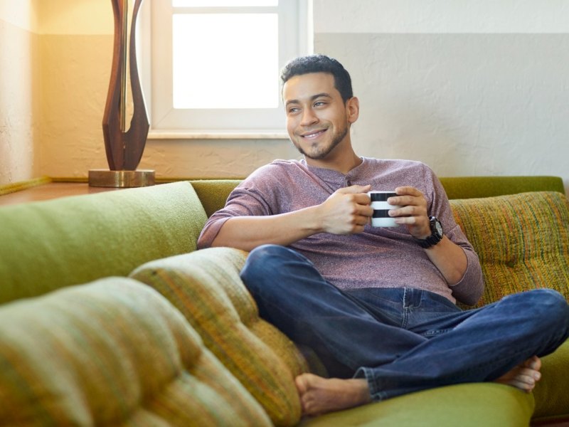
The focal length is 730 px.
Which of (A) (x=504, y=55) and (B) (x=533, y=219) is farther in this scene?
(A) (x=504, y=55)

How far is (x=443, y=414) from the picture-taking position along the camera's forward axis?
1.30m

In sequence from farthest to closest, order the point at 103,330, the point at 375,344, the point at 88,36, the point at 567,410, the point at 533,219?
1. the point at 88,36
2. the point at 533,219
3. the point at 567,410
4. the point at 375,344
5. the point at 103,330

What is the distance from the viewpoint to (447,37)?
2805 mm

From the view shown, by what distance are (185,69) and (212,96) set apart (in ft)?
0.52

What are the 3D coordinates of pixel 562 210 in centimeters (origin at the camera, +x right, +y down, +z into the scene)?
(93, -1, 244)

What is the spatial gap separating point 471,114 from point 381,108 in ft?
1.17

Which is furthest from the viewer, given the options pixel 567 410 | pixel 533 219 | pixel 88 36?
pixel 88 36

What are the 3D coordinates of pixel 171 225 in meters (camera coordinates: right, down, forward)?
(-0.26, 0.03, 1.70)

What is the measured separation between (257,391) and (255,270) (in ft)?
1.07

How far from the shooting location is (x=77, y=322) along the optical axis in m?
0.86

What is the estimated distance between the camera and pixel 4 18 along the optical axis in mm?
2410

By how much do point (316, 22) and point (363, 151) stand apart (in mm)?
521

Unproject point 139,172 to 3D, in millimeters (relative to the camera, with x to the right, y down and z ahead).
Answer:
(-465, -131, 2338)

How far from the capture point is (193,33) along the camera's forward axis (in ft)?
9.95

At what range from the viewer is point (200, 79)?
10.0 feet

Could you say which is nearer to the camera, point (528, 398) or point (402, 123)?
point (528, 398)

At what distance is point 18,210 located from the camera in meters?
1.11

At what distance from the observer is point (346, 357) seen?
4.85 feet

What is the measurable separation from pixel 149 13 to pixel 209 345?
2069mm

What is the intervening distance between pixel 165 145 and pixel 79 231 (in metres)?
1.70

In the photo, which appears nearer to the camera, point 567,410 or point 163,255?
point 163,255

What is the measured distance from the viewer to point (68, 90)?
282 centimetres
